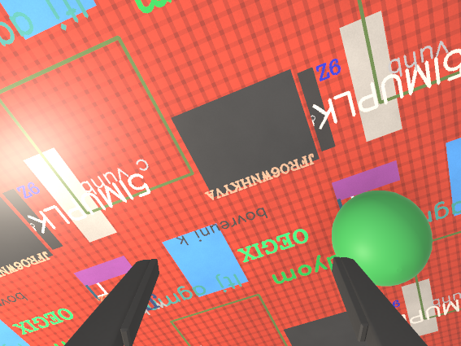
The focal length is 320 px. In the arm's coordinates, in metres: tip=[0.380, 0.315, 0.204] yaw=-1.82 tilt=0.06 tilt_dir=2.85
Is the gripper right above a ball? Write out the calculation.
Ball: at (383, 236)
Going straight down, the gripper lands at: (246, 141)
Offset right in the picture ≈ 0.084 m
Offset up in the picture ≈ -0.039 m
Picture right, in the arm's axes = (cos(yaw), sin(yaw)) = (cos(-1.82), sin(-1.82)) = (-0.247, -0.969)
Picture up, in the arm's axes = (-sin(yaw), cos(yaw)) = (0.969, -0.247)
Move = offset right × picture right + offset up × picture up = 0.084 × (-0.247, -0.969) + (-0.039) × (0.969, -0.247) = (-0.059, -0.072) m
Target = tip + move = (0.380, 0.315) + (-0.059, -0.072) = (0.321, 0.243) m
Length of the move = √((-0.059)² + (-0.072)²) = 0.093 m
Lined up (within 0.02 m)? 0.093 ≥ 0.02, so no
